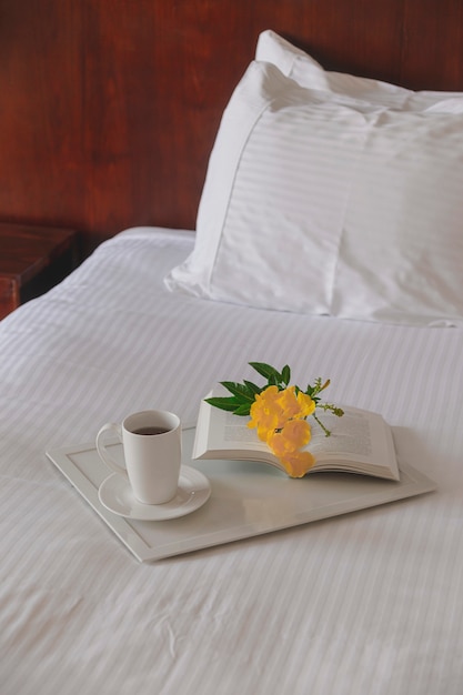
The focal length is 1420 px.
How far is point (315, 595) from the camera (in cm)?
155.7
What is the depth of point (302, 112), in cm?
233.8
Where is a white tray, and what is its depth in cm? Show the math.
Pixel: (233, 501)
Endpoints: (87, 501), (433, 487)
Apparent size = sqrt((433 - 87)**2 + (501 - 487)**2) = 346 px
Actual size ~ 41.8 cm
Depth = focal length * actual size / apparent size = 1420 * 41.8 / 346 = 171.5 cm
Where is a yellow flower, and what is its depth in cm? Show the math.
Pixel: (292, 446)
Endpoints: (288, 421), (299, 476)
Apparent size = sqrt((299 - 288)**2 + (476 - 421)**2) = 56 px
Actual size ~ 6.9 cm
Depth = focal length * actual size / apparent size = 1420 * 6.9 / 56 = 175.0 cm
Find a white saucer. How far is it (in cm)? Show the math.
Pixel: (155, 512)
Endpoints: (100, 501), (210, 493)
Apparent size = sqrt((210 - 100)**2 + (501 - 493)**2) = 110 px
Actual size ~ 13.2 cm
Depth = focal length * actual size / apparent size = 1420 * 13.2 / 110 = 170.4 cm
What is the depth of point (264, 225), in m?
2.288
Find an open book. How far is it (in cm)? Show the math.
Pixel: (330, 453)
Endpoints: (197, 433), (392, 449)
Apparent size = sqrt((392 - 197)**2 + (449 - 433)**2) = 196 px
Actual size ~ 24.5 cm
Depth = focal length * actual size / apparent size = 1420 * 24.5 / 196 = 177.5 cm
